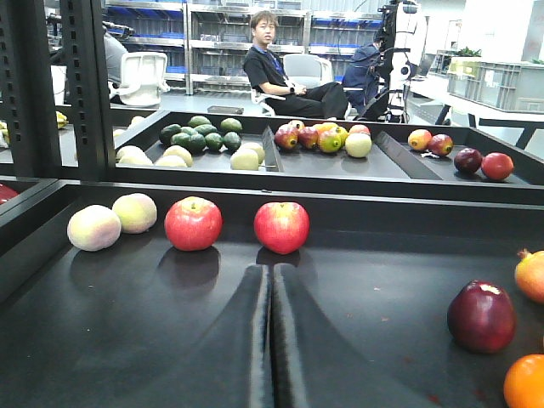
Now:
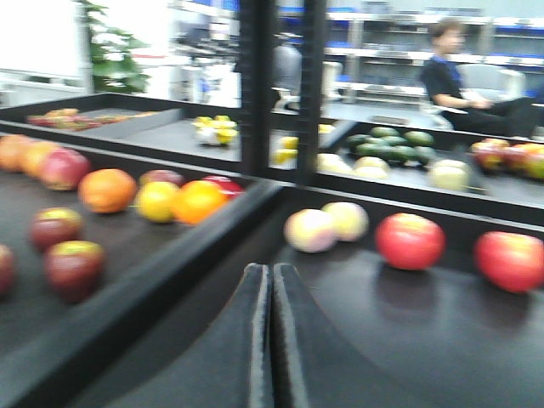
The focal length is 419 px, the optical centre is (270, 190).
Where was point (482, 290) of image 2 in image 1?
[259, 257]
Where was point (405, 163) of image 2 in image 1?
[220, 149]
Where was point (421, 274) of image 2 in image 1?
[207, 252]
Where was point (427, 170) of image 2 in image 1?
[232, 154]
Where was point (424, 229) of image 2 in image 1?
[203, 210]
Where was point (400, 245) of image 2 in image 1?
[182, 228]
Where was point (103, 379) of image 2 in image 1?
out of view
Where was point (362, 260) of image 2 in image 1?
[151, 249]
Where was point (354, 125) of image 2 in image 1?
[165, 115]
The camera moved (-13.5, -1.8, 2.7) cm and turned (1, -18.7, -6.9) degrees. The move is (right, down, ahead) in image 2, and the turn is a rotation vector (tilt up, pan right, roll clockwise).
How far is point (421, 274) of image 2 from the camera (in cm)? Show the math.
Match in image 1: (207, 252)
Lens distortion: small
Corrected for the turn = (207, 252) rotated by (-1, 18.7, 6.9) degrees = (337, 260)
Shift in x = 337 - 421 = -84 px
Pixels from centre = 337 - 270 = 67 px
Depth = (focal length × move right - pixels from centre × move ahead) / shift = (419 × (-13.5) - 67 × 2.7) / (-84) = (-5656.5 - 180.9) / (-84) = -5837.4 / (-84) = 69.5 cm
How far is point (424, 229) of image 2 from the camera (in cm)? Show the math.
Match in image 1: (203, 210)
Lens distortion: small
Corrected for the turn = (203, 210) rotated by (-1, 18.7, 6.9) degrees = (338, 217)
Shift in x = 338 - 424 = -86 px
Pixels from centre = 338 - 270 = 68 px
Depth = (focal length × move right - pixels from centre × move ahead) / shift = (419 × (-13.5) - 68 × 2.7) / (-86) = (-5656.5 - 183.6) / (-86) = -5840.1 / (-86) = 67.9 cm
